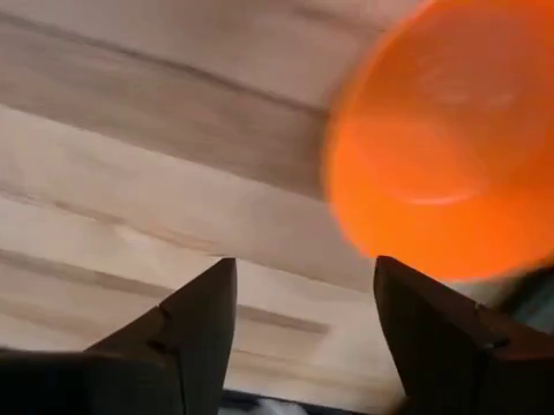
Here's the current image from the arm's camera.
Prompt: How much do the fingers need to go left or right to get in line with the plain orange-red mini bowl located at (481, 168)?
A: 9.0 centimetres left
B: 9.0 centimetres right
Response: B: 9.0 centimetres right

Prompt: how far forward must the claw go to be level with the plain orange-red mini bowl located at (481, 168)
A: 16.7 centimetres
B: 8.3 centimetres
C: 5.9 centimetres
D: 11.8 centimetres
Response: B: 8.3 centimetres

